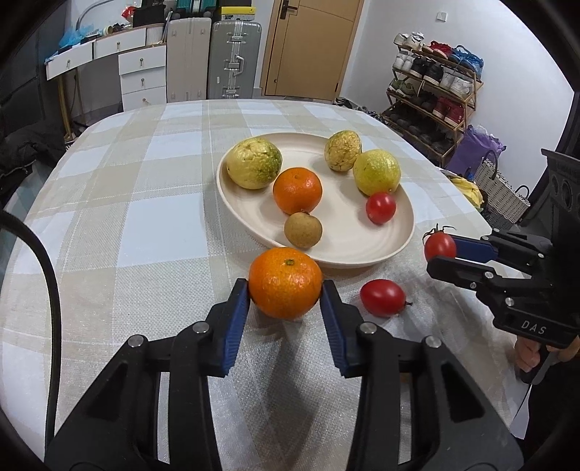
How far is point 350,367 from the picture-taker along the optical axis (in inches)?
2.53

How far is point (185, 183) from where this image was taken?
20.7cm

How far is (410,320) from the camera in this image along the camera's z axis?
14.4cm

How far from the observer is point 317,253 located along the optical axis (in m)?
0.172

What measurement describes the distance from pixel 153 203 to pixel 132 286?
85mm

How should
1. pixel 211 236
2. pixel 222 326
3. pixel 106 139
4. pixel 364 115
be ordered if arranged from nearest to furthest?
pixel 222 326 → pixel 211 236 → pixel 106 139 → pixel 364 115

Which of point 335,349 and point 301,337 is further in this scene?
point 301,337

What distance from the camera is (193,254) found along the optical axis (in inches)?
6.08

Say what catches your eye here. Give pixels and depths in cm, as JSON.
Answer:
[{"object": "small tomato", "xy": [380, 207], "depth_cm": 19.4}, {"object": "orange mandarin", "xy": [285, 283], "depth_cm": 10.5}, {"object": "shoe rack", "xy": [436, 90], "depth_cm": 106.1}, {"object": "cream plate", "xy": [362, 250], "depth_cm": 18.2}, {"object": "brown longan", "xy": [302, 230], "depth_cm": 15.6}, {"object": "checked tablecloth", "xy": [145, 225], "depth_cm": 16.3}]

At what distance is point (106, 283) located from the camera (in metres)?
0.120

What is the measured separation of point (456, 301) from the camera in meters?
0.161

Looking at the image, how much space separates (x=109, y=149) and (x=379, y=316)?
1.223 ft

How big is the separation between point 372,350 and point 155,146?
0.311m

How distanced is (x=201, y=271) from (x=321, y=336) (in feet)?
0.305

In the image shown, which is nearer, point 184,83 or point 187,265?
point 187,265

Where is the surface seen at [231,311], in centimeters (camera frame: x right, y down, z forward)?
(-2.3, 3.7, 9.0)

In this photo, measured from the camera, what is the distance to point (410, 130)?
129.1 cm

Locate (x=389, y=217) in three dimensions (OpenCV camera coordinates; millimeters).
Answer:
(100, -9, 196)
